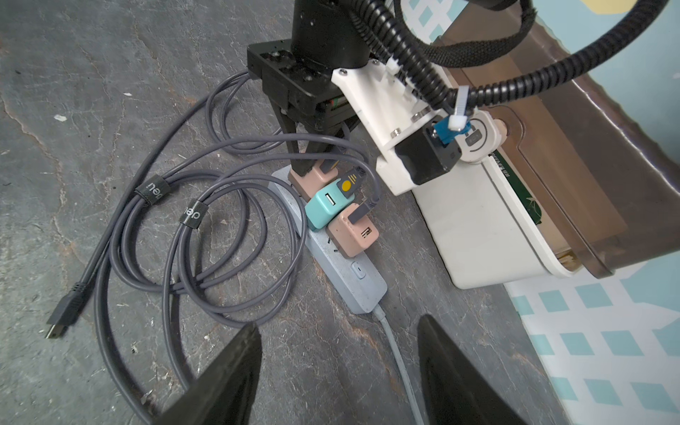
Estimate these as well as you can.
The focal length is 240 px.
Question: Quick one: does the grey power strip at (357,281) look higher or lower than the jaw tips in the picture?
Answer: Higher.

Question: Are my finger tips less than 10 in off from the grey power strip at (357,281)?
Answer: Yes.

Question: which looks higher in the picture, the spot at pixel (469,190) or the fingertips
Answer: The spot at pixel (469,190).

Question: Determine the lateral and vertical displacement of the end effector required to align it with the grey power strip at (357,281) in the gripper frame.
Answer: Right by 0.022 m; down by 0.093 m.

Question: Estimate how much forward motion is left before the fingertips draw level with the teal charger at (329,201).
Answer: 0.140 m.

